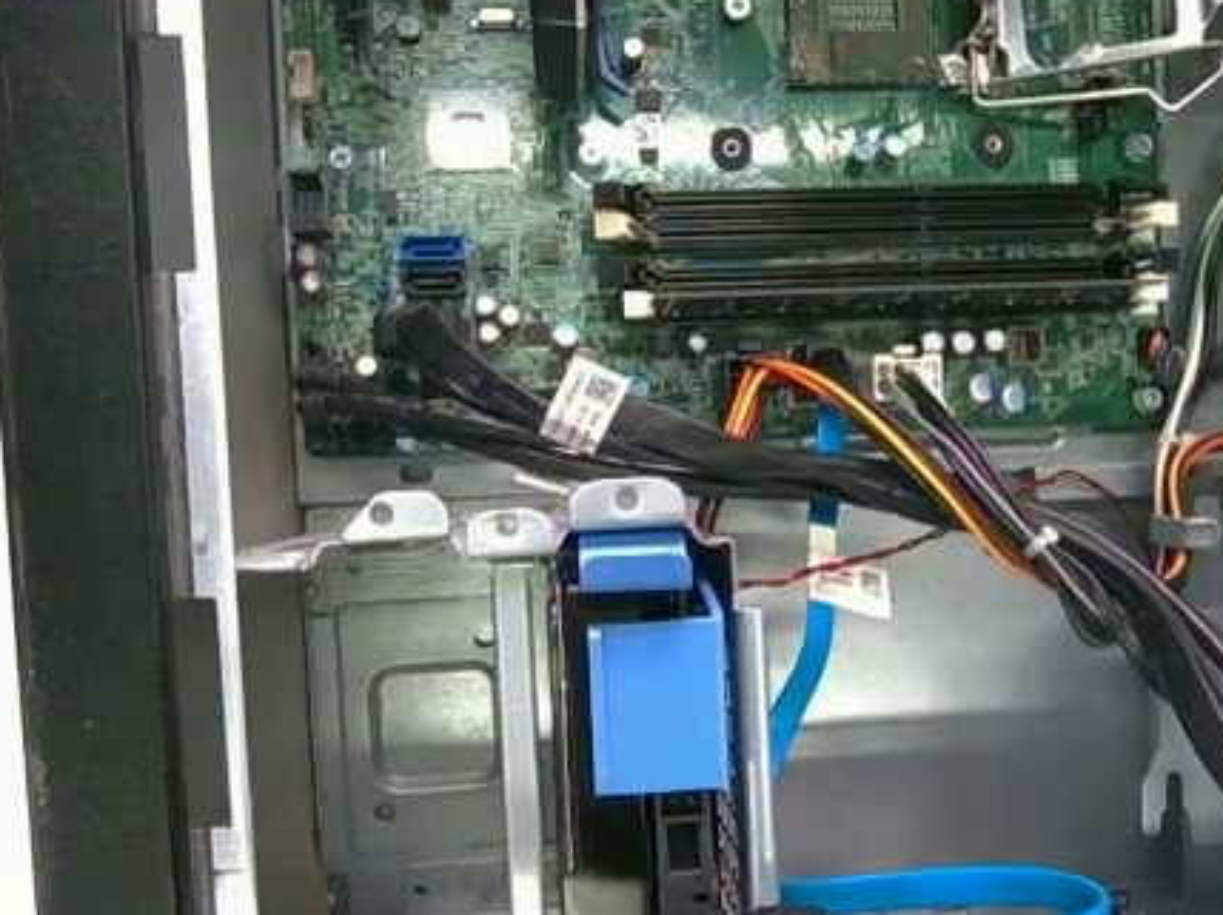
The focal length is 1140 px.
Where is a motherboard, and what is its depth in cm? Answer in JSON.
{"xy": [628, 104], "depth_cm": 30.9}
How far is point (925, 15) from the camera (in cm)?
31.5
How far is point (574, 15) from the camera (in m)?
0.239
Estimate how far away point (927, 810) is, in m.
0.341
